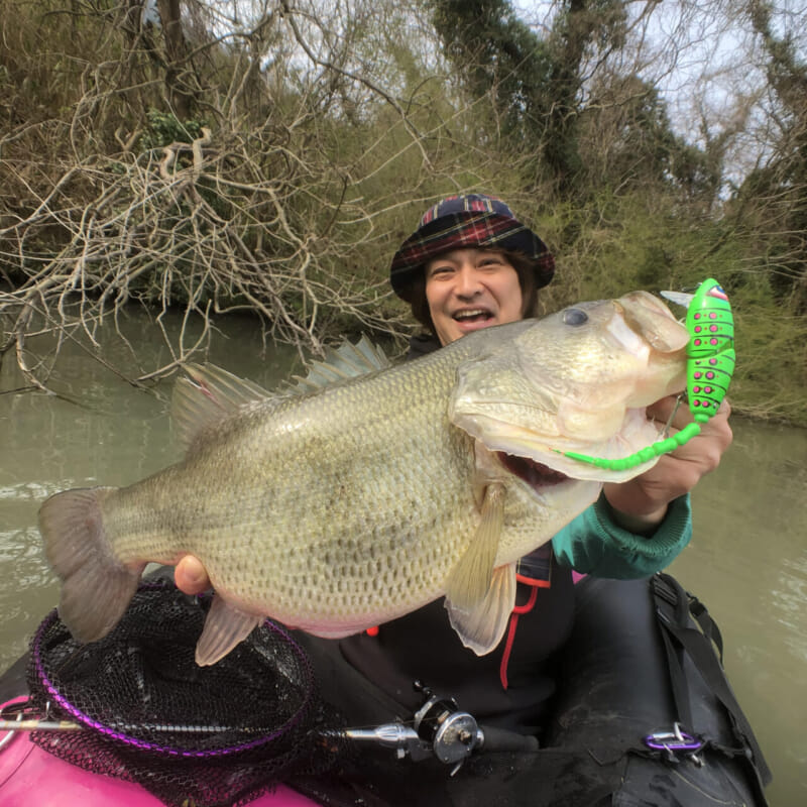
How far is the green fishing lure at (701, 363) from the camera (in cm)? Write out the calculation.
Endpoints: (717, 280), (603, 469)
True span ≈ 14.4 cm
Span in the image = √((717 − 603)² + (469 − 280)²) = 221 px
Focal length ≈ 700 px
Distance = focal length × true span ÷ span in the image = 700 × 14.4 ÷ 221 = 45.6 cm
